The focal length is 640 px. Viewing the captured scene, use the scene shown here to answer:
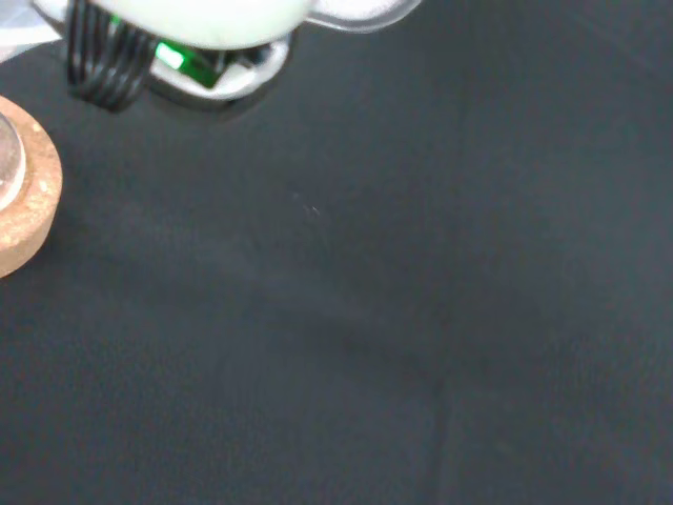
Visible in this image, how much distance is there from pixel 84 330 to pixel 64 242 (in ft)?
0.138

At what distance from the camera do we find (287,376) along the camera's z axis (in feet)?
1.033

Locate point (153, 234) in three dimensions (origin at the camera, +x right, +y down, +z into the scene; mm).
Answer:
(-90, -9, 311)

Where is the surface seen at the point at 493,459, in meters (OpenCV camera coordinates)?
(0.085, 0.114, 0.357)

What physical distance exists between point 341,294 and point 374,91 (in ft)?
0.531

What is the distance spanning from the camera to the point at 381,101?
0.439 m

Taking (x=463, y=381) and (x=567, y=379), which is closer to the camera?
(x=463, y=381)

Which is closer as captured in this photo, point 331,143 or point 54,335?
point 54,335

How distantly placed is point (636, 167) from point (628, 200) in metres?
0.049

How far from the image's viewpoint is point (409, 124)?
44.4 cm

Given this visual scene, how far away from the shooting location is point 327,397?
0.321 meters

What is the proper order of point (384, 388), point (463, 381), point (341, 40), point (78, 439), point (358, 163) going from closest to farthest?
point (78, 439) → point (384, 388) → point (463, 381) → point (358, 163) → point (341, 40)

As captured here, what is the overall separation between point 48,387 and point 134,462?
0.149ft

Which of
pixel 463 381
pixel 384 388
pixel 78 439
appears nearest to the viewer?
pixel 78 439

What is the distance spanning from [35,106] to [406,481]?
0.843 ft

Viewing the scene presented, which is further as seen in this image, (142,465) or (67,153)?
(67,153)

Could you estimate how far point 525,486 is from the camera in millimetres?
359

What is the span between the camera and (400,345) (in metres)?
0.358

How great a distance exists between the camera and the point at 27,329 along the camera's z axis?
0.265 meters

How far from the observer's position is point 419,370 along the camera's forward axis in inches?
14.05

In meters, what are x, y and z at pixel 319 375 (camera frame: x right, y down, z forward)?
(-0.010, 0.061, 0.324)

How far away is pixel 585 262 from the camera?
0.477 metres
